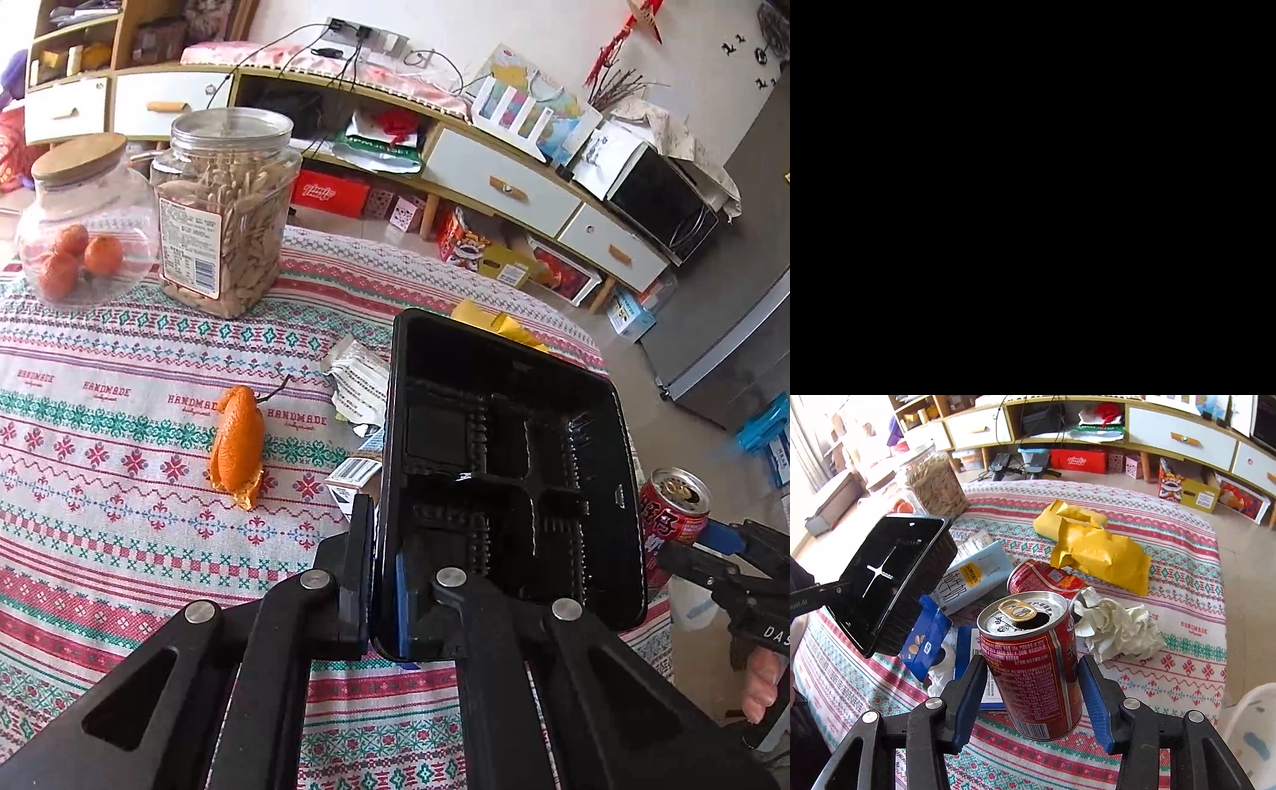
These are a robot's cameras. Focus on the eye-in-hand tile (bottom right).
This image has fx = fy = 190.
Measured from the camera, the spot at (1167, 705) is 15.1cm away.
The crumpled bag at (1097, 547) is at a depth of 20.9cm.
As far as I can tell, the spot at (1068, 506) is 22.8cm from the camera.
From the lens, the spot at (879, 738) is about 4.7cm away.
The distance from the camera to the spot at (1115, 525) is 27.9cm.
The depth of the spot at (983, 723) is 17.2cm.
Measured from the camera, the farther of the spot at (991, 490) and the spot at (946, 724) is the spot at (991, 490).
